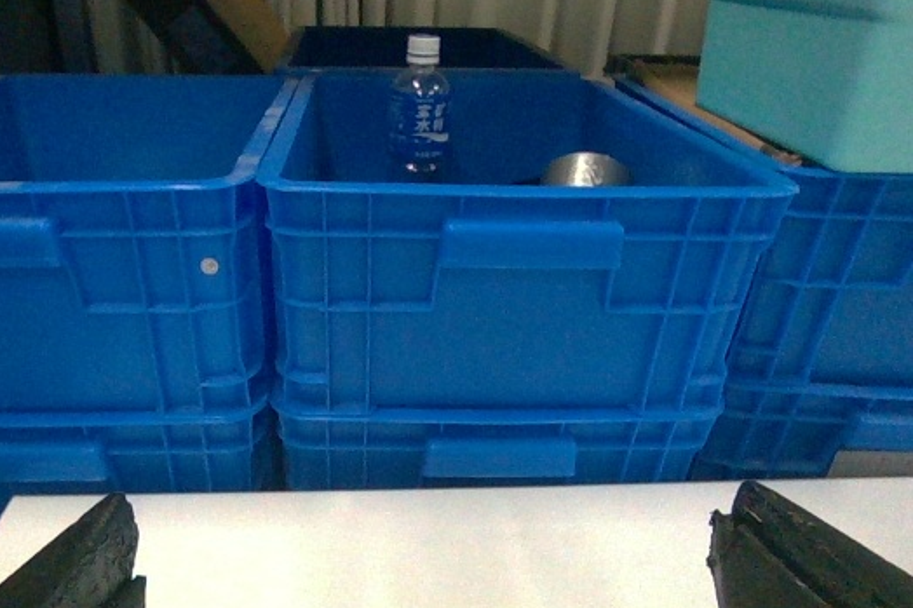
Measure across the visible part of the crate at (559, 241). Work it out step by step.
Physical span ≈ 29.9 cm
Edges: (274, 243), (769, 240)
Span in the image = √((769 - 274)² + (243 - 240)²) = 495 px
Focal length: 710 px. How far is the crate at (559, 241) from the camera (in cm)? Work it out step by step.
Distance = focal length × physical span / span in the image = 710 × 29.9 / 495 = 42.9 cm
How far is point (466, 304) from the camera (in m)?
0.438
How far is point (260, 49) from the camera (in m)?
1.239
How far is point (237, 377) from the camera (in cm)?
45.7
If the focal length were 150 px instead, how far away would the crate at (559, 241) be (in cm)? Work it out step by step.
Distance = focal length × physical span / span in the image = 150 × 29.9 / 495 = 9.1 cm
